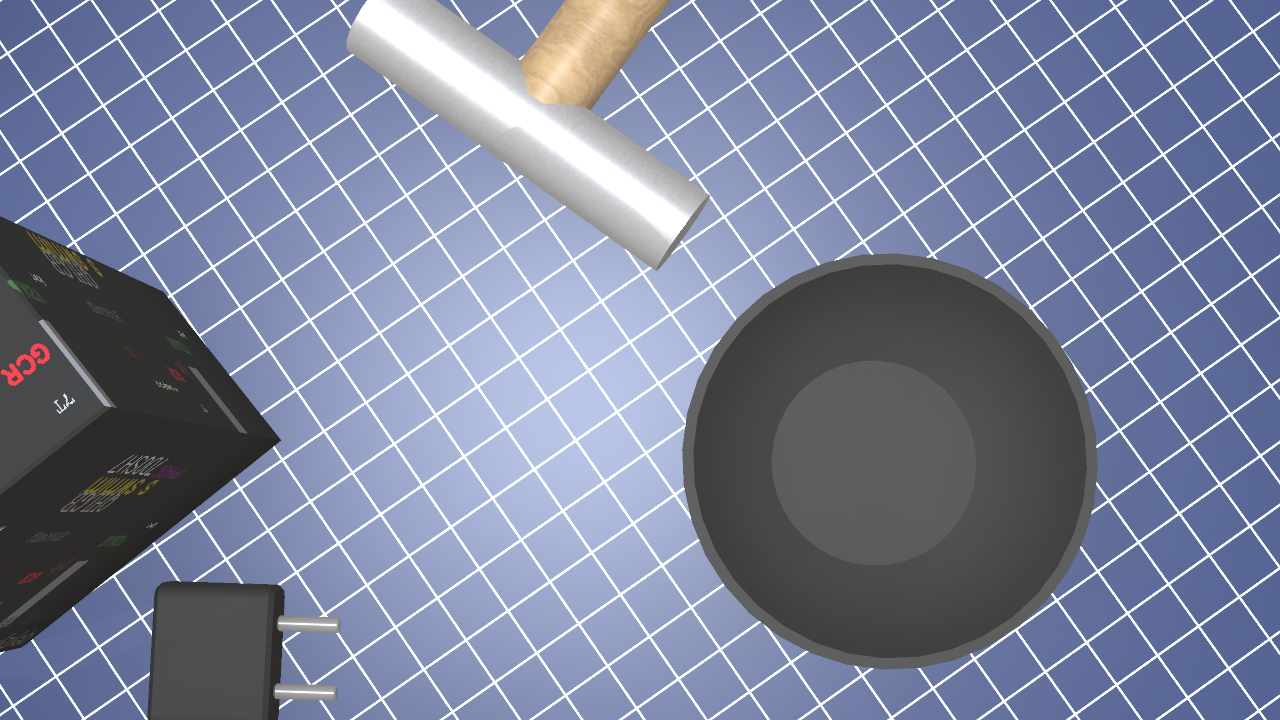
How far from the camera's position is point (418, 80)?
1.611 ft

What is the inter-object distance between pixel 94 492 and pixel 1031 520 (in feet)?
0.82

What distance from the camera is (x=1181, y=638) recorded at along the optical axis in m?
0.50

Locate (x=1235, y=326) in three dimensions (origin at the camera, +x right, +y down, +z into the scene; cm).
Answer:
(17.5, -1.0, 50.8)

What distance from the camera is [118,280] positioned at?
0.45 meters

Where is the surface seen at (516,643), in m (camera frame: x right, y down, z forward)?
(-0.036, 0.082, 0.499)

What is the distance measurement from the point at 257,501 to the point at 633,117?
15.7 centimetres

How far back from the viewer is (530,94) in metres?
0.49

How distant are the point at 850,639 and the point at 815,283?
9.8cm

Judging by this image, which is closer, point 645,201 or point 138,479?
point 138,479

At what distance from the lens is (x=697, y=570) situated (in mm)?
501

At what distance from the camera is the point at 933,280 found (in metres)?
0.48

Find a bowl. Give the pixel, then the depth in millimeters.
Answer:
(889, 461), 500 millimeters

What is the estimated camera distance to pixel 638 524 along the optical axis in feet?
1.65

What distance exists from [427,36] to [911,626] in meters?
0.21

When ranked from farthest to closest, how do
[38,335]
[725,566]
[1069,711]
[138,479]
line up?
[1069,711] → [725,566] → [138,479] → [38,335]

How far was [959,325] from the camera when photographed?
0.49 m

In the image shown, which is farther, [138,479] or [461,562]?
[461,562]
